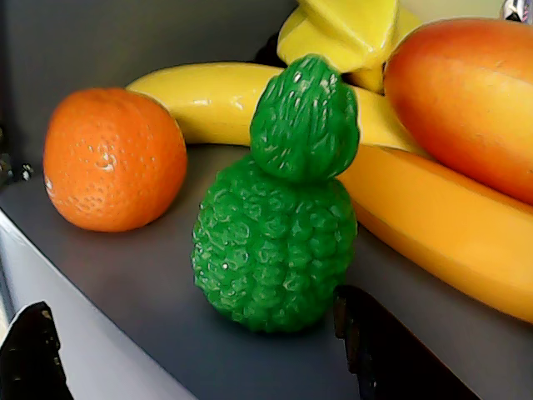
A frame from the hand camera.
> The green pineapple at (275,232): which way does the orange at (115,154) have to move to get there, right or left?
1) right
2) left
1)
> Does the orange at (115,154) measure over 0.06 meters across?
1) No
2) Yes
1)
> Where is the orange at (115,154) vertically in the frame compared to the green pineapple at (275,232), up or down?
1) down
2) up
2)
